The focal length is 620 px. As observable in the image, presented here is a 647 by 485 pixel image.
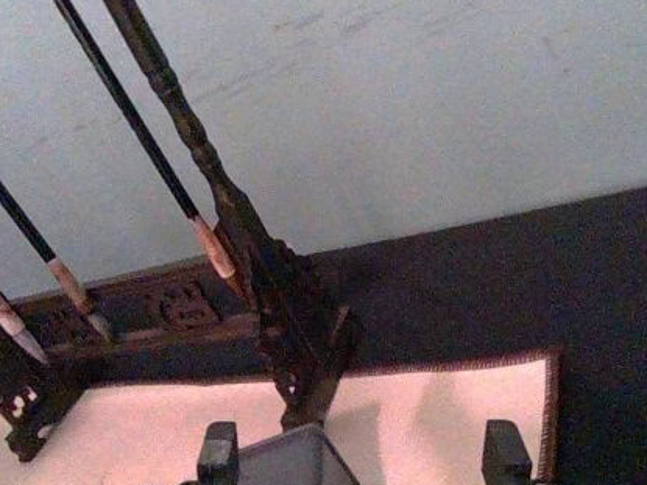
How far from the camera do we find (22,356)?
1.531 ft

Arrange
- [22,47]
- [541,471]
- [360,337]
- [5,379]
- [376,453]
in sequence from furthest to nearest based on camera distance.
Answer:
1. [22,47]
2. [5,379]
3. [360,337]
4. [376,453]
5. [541,471]

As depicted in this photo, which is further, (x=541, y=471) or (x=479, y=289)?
(x=479, y=289)

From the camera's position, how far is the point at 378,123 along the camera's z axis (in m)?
0.448

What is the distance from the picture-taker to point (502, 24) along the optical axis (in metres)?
0.380

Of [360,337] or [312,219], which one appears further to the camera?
[312,219]

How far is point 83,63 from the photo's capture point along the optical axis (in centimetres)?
50.5

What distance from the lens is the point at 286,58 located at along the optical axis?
0.443 metres

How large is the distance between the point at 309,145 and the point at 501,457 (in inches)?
14.09

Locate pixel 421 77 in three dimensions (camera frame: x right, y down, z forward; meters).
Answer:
(0.067, -0.112, 0.417)

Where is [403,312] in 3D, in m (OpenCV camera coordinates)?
(0.053, 0.047, 0.408)

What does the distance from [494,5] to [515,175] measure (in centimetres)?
12.0

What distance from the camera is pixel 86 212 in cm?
61.4

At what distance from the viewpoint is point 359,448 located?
0.323 m

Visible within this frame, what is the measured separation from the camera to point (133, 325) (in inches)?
17.22

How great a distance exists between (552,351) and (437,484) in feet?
0.295

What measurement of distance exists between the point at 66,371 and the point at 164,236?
159mm

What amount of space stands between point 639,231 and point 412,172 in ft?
0.537

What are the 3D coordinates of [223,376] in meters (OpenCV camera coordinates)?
(-0.072, 0.097, 0.443)

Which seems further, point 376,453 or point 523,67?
point 523,67

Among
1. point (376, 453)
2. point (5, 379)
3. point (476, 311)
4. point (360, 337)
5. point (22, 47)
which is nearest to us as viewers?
point (376, 453)

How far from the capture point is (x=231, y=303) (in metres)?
0.380

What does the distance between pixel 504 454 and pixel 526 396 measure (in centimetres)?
16.0
